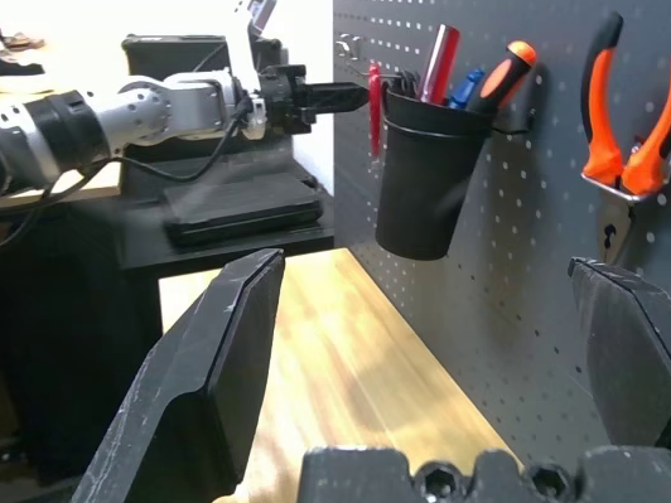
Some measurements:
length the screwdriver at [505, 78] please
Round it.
2 inches
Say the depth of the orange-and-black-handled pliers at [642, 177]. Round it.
11 inches
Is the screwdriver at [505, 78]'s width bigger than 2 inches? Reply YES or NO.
NO
